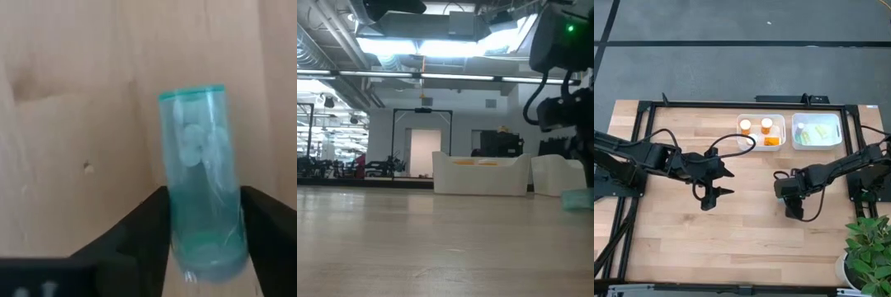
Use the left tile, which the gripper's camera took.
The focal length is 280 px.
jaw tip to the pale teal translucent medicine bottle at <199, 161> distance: 1.2 in
